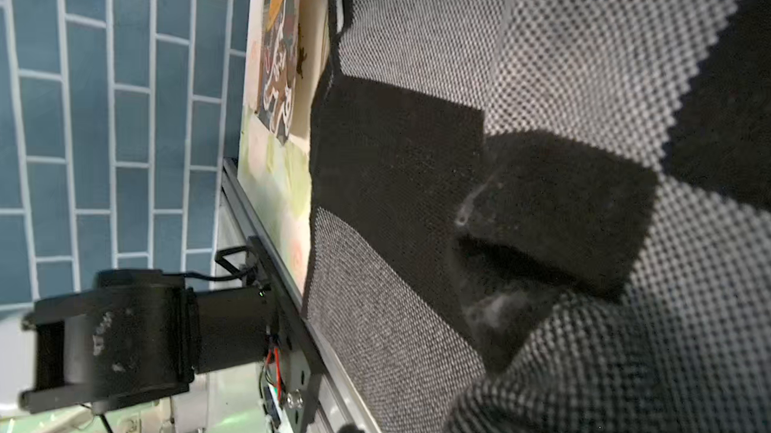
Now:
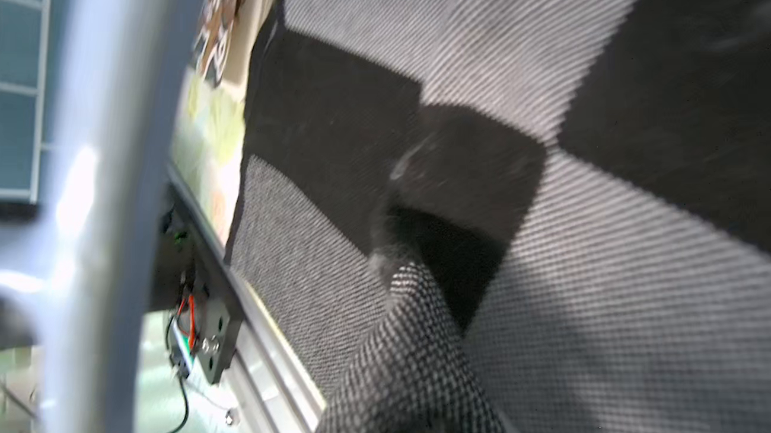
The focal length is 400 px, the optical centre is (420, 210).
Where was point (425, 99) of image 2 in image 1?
[489, 129]
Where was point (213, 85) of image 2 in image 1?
[284, 140]
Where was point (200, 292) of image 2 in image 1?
[283, 345]
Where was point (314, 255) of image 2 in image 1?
[383, 309]
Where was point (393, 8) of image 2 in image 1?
[445, 36]
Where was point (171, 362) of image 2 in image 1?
[264, 410]
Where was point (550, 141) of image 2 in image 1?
[654, 167]
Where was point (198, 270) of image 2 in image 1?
[282, 322]
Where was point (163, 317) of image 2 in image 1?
[255, 368]
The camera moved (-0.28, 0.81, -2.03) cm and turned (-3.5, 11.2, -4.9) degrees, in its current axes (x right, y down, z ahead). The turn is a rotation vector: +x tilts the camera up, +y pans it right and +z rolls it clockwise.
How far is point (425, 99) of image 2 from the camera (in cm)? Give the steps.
Same point in image 1: (489, 129)
Lens distortion: small
With the camera's turn undone = (489, 129) rotated by (3.5, -11.2, 4.9) degrees = (418, 108)
Parallax in y = 108 - 99 = 9 px, too small to triangulate
Depth: about 15.1 cm
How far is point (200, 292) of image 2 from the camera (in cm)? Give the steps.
Same point in image 1: (283, 345)
Lens distortion: small, but non-square pixels can throw off triangulation
Depth: about 32.0 cm
